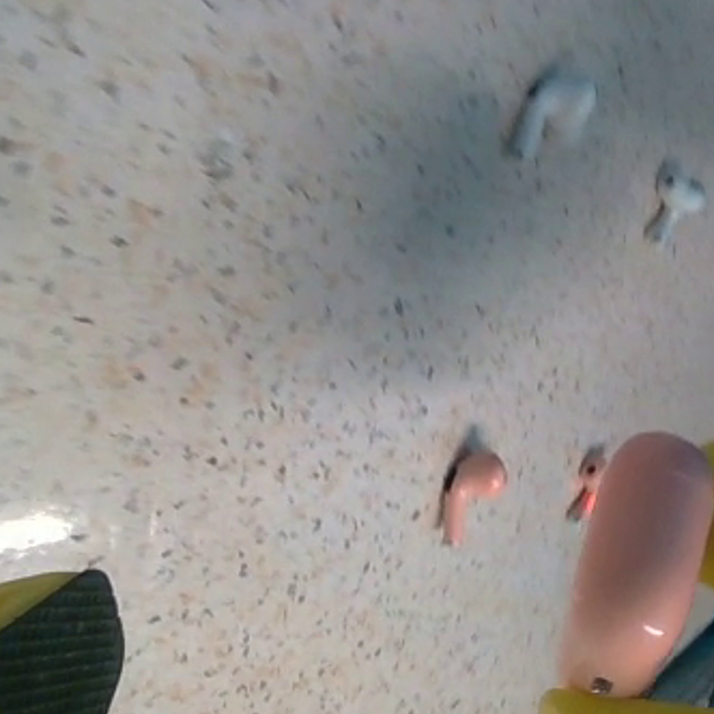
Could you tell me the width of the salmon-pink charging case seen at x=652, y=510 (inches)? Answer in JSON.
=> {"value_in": 0.8}
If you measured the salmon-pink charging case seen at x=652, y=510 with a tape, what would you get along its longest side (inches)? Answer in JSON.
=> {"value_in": 1.9}
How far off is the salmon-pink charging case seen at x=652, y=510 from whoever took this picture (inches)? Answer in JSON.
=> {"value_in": 5.8}
